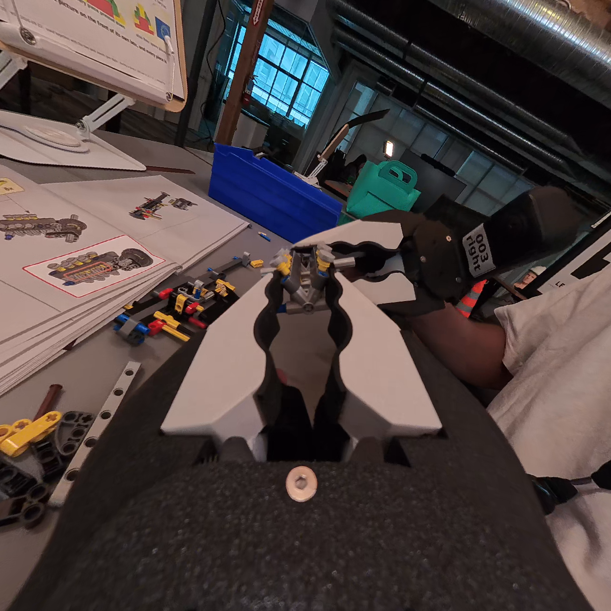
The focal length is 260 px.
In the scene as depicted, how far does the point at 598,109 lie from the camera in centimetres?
358.6

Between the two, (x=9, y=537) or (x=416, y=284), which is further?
(x=416, y=284)

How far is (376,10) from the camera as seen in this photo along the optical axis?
411.8cm

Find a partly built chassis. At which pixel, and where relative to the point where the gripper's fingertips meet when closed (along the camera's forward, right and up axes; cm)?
[178, 307], offset (8.7, -11.9, -1.6)

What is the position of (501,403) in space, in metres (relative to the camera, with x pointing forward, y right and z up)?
(0.322, 0.246, -0.123)

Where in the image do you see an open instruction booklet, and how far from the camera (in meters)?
(99, 248), 0.255 meters

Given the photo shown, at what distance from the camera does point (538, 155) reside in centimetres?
465.0

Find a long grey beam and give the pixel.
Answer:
(99,426)

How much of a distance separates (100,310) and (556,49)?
4.184 meters

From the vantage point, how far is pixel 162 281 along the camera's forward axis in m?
0.279

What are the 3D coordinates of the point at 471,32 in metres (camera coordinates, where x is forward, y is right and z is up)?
(3.770, 2.446, 4.018)

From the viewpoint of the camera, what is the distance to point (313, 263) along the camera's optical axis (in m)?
0.137

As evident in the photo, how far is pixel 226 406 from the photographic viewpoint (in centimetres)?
6.8

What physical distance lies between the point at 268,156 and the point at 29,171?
721 mm

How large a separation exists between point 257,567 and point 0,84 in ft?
1.832

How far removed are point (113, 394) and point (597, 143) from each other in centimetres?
633.0

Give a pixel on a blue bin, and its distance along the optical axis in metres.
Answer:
[271,195], 0.525 metres

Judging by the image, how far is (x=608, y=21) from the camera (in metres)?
2.662

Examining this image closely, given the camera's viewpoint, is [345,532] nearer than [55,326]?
Yes

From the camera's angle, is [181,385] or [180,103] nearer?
[181,385]

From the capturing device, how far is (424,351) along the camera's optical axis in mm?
87
